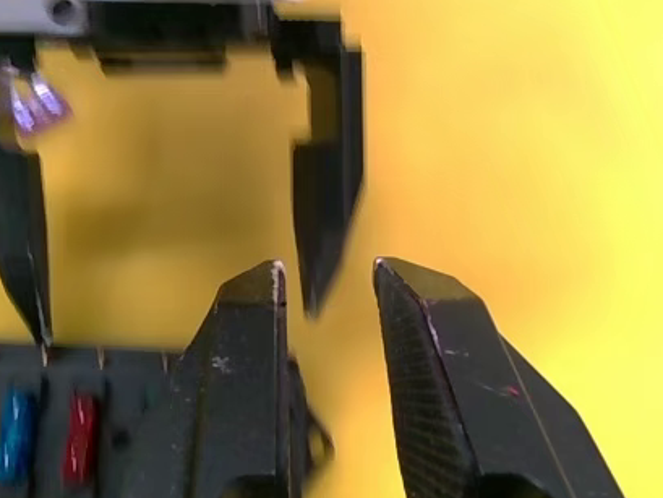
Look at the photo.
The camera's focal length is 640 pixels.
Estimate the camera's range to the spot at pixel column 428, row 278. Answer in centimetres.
8.9 centimetres.

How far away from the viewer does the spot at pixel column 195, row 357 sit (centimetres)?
7.2 centimetres.

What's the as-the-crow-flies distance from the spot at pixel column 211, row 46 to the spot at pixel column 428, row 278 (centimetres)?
8.5 centimetres.

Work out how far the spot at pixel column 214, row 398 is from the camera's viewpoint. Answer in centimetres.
6.4 centimetres.

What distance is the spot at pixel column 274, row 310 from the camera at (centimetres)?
7.5 centimetres.

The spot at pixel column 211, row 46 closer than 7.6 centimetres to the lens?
No.

